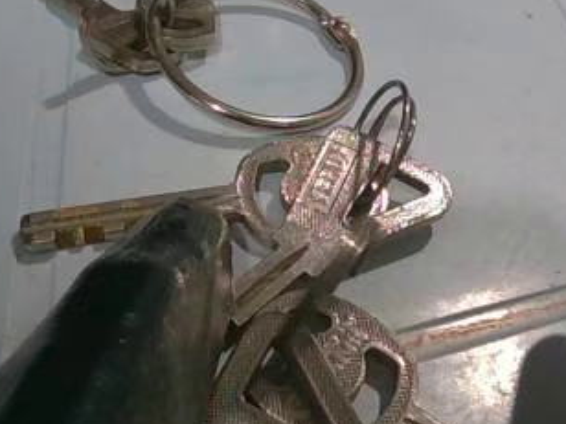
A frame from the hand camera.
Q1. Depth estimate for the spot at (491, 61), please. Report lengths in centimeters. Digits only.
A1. 15

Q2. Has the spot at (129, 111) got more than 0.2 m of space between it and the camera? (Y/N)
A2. N

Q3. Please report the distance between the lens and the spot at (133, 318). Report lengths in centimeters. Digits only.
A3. 7

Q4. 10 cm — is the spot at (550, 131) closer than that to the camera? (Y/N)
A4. N

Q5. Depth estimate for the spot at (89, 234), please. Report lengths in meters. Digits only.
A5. 0.12

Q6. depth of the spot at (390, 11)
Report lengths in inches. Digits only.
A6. 6

